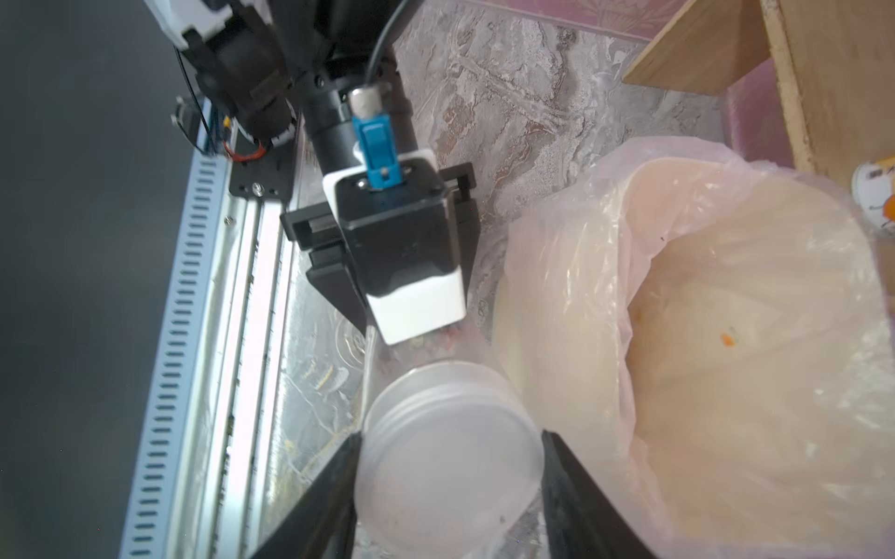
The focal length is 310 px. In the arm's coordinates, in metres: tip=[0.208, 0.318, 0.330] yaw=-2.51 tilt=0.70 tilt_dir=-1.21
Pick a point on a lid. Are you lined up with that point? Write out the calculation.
Lid: at (445, 425)
Spot straight below the gripper: (450, 453)
Error right in the picture ≈ -0.005 m
Error up in the picture ≈ 0.011 m
Picture right, in the arm's axes = (cos(yaw), sin(yaw)) = (cos(-2.51), sin(-2.51)) = (-0.807, -0.590)
Picture up, in the arm's axes = (-sin(yaw), cos(yaw)) = (0.590, -0.807)
Move = error right · picture right + error up · picture up = -0.005 · (-0.807, -0.590) + 0.011 · (0.590, -0.807) = (0.011, -0.006) m
New position = tip + move = (0.208, 0.318) + (0.011, -0.006) = (0.219, 0.312) m
Length of the move = √(0.011² + (-0.006)²) = 0.013 m
Lined up (within 0.02 m)? 0.013 < 0.02, so yes
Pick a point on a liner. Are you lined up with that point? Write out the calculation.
Liner: at (571, 270)
Spot straight below the gripper: (450, 453)
Error right in the picture ≈ 0.092 m
Error up in the picture ≈ 0.073 m
Picture right, in the arm's axes = (cos(yaw), sin(yaw)) = (cos(-2.51), sin(-2.51)) = (-0.807, -0.590)
Picture up, in the arm's axes = (-sin(yaw), cos(yaw)) = (0.590, -0.807)
Move = error right · picture right + error up · picture up = 0.092 · (-0.807, -0.590) + 0.073 · (0.590, -0.807) = (-0.031, -0.113) m
New position = tip + move = (0.208, 0.318) + (-0.031, -0.113) = (0.177, 0.205) m
Length of the move = √((-0.031)² + (-0.113)²) = 0.117 m
Lined up (within 0.02 m)? 0.117 ≥ 0.02, so no
